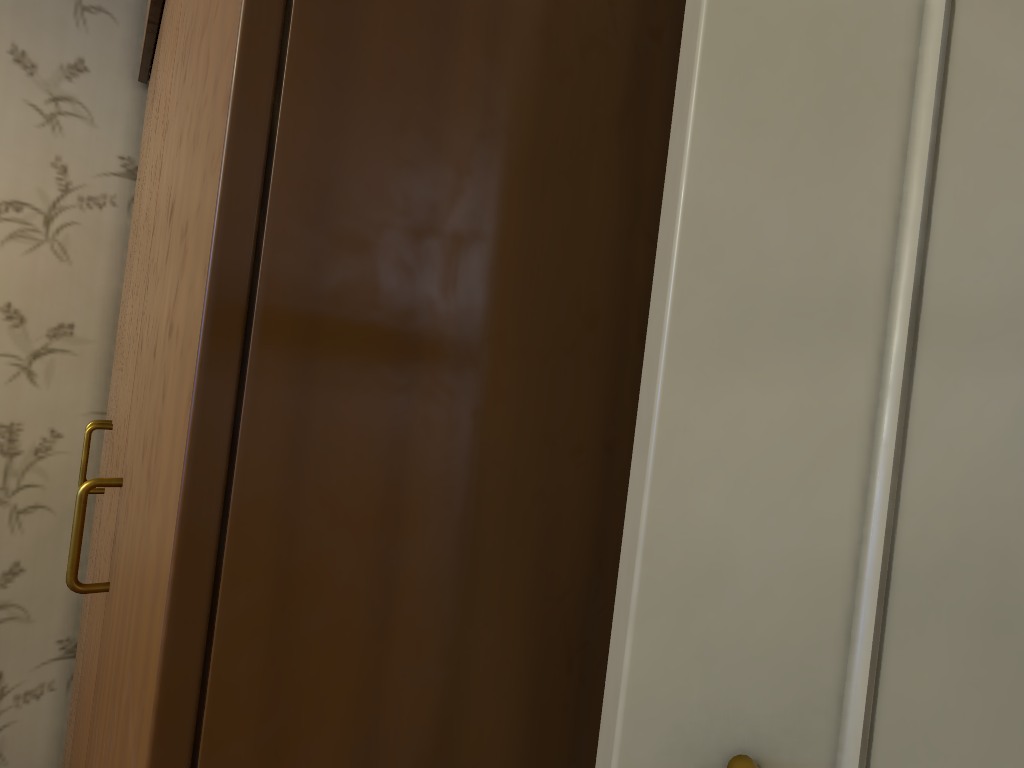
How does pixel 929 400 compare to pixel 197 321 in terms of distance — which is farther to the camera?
pixel 929 400

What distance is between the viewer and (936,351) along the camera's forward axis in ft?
0.892

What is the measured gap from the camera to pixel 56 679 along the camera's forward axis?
125.6cm

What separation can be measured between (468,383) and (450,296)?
0.047 metres

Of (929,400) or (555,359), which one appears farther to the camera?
(555,359)

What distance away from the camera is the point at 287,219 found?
25.2 centimetres

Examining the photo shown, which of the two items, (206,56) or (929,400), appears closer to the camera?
(929,400)

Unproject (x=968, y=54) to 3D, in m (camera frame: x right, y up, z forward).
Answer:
(0.215, 0.155, 0.273)

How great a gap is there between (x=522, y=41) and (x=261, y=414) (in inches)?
9.44

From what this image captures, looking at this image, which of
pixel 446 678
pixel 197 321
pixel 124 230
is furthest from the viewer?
pixel 124 230

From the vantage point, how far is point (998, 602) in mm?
271

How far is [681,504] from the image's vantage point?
0.885 feet

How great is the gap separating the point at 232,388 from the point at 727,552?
23.3cm

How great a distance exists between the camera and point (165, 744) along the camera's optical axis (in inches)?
9.39

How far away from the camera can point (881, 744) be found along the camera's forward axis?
0.270m

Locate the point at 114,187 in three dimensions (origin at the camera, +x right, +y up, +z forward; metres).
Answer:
(-0.865, 0.428, 1.262)

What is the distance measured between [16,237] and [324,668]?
4.439 ft

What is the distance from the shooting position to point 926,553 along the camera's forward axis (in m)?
0.271

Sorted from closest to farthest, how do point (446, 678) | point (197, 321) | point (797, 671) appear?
1. point (197, 321)
2. point (797, 671)
3. point (446, 678)

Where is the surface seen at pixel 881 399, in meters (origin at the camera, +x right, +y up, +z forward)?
(0.172, -0.007, 0.270)

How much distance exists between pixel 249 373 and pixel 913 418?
0.989 ft

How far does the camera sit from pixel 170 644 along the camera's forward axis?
237 mm

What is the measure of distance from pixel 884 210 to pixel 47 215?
4.890ft
